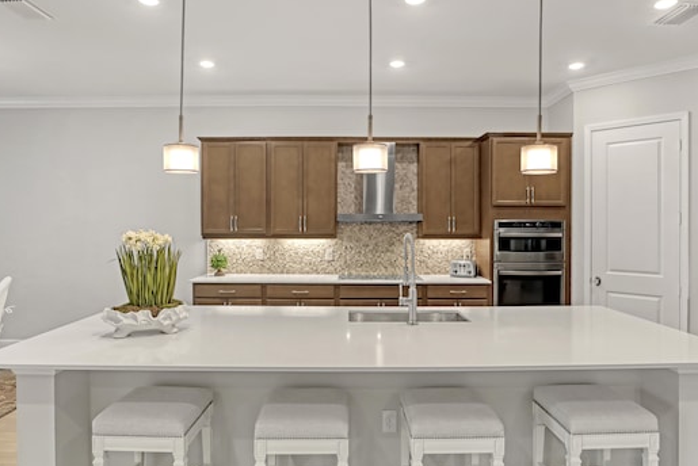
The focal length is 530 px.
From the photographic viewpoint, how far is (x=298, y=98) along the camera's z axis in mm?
5657

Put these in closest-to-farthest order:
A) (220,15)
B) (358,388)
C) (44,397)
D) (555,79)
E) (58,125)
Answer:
(44,397) < (358,388) < (220,15) < (555,79) < (58,125)

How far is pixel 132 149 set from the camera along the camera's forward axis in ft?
19.0

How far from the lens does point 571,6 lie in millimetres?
3325

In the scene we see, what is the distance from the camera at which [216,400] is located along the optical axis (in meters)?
2.65

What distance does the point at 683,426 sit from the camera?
2.25 m

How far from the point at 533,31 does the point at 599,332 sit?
2.26 meters

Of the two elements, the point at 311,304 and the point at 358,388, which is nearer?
the point at 358,388

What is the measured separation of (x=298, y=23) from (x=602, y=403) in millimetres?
2941

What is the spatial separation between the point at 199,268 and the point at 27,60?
2.51 metres

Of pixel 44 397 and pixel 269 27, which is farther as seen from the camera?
pixel 269 27

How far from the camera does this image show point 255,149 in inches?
211

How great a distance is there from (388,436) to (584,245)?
3213mm

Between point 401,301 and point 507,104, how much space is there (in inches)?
139

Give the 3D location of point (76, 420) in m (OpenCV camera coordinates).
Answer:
(-1.24, 0.85, 2.45)

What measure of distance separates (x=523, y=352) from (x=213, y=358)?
4.13 feet

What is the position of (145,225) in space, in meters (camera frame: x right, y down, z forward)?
(-2.22, -0.08, 5.81)

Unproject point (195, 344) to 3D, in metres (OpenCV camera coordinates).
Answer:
(-0.67, 0.49, 2.34)

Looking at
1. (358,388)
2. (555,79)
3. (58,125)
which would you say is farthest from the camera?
(58,125)

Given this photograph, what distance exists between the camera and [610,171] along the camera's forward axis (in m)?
4.82

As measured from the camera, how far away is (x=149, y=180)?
578 cm

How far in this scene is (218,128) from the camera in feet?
18.8
